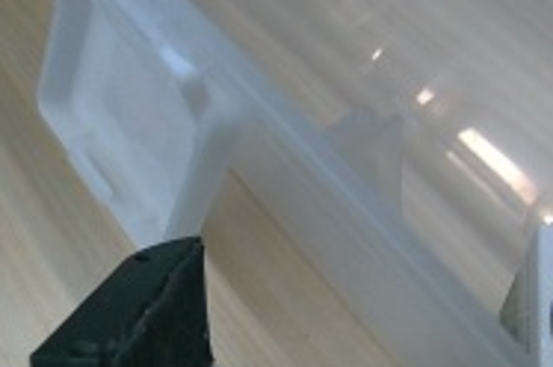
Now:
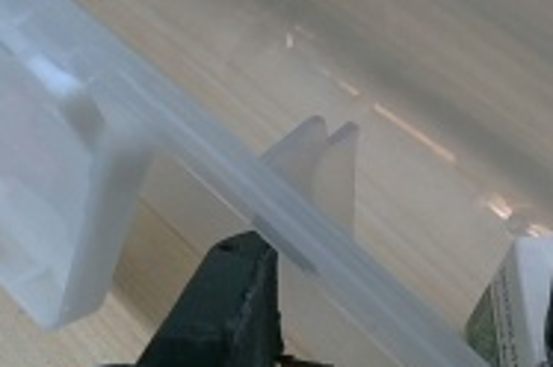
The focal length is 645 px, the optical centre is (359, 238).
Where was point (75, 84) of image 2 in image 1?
[192, 69]
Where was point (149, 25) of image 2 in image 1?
[253, 35]
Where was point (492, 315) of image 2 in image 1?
[517, 295]
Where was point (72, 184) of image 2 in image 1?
[182, 147]
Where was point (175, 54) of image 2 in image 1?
[273, 61]
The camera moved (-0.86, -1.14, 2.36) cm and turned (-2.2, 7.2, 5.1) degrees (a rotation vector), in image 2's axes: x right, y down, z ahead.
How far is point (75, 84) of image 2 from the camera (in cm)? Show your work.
Match in image 1: (192, 69)
Lens distortion: small
With the camera's turn undone = (192, 69) rotated by (2.2, -7.2, -5.1) degrees = (83, 54)
Parallax in y = 54 - 84 = -30 px
Pixels from centre = 54 - 238 = -184 px
Depth = (focal length * move down - pixels from centre * move ahead) / parallax = (645 * (-1.14) - (-184) * 2.36) / (-30) = (-735.3 - (-434.24)) / (-30) = -301.06 / (-30) = 10.0 cm
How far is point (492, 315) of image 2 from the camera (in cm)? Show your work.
Match in image 1: (517, 295)
Lens distortion: small
With the camera's turn undone = (517, 295) rotated by (2.2, -7.2, -5.1) degrees = (436, 259)
Parallax in x = 436 - 492 = -56 px
Pixels from centre = 436 - 359 = 77 px
Depth = (focal length * move right - pixels from centre * move ahead) / parallax = (645 * (-0.86) - 77 * 2.36) / (-56) = (-554.7 - 181.72) / (-56) = -736.42 / (-56) = 13.2 cm
